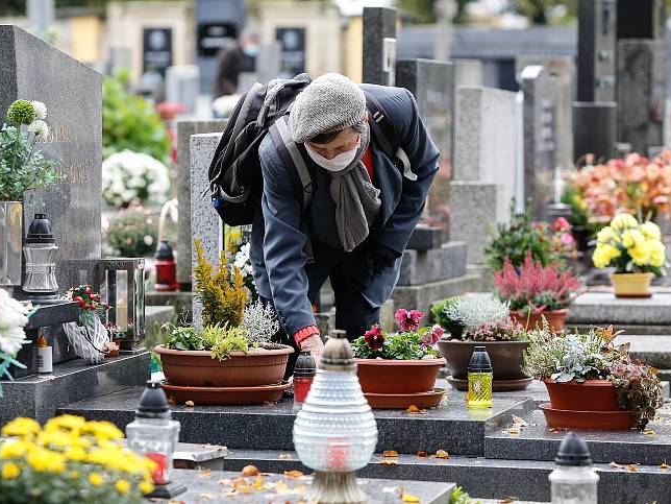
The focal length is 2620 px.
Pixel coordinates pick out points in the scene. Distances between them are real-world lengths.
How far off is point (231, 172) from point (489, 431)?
191 centimetres

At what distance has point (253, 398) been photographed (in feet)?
37.4

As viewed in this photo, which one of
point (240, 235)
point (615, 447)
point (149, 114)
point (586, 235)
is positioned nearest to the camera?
point (615, 447)

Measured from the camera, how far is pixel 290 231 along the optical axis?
11301 mm

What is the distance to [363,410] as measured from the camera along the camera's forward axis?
8.41 m

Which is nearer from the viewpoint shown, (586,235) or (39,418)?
(39,418)

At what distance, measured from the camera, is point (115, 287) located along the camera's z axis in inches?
503

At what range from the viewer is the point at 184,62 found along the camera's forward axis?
201 ft

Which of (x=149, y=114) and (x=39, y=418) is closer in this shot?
(x=39, y=418)

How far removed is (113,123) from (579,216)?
7.01m

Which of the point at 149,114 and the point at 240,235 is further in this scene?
the point at 149,114

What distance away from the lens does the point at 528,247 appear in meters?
17.9

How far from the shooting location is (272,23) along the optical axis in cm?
6282

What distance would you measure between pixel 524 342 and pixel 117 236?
754 centimetres

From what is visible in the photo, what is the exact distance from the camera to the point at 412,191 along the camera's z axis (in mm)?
12067

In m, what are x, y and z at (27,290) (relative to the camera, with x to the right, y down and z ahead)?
(-1.35, 0.17, 11.44)

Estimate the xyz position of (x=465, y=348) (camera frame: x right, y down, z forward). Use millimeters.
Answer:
(630, 466, 12710)

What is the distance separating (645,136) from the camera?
96.4 ft

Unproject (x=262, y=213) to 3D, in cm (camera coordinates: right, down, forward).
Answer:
(-34, -18, 1216)

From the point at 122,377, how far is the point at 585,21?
16.6m

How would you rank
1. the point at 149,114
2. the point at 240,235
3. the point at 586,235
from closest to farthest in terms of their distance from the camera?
the point at 240,235 → the point at 586,235 → the point at 149,114

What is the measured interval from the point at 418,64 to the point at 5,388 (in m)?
8.35

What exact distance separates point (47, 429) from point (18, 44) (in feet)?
13.2
